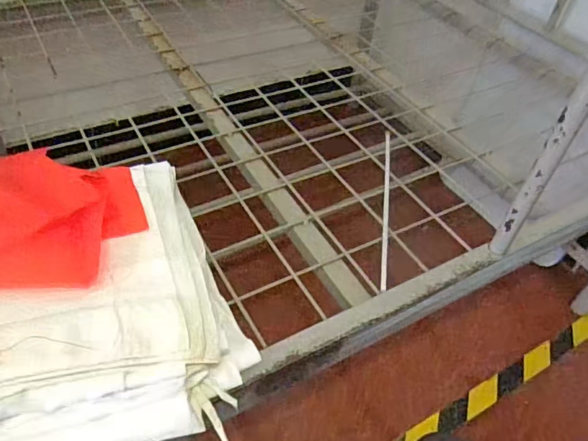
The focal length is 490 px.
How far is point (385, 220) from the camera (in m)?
0.595
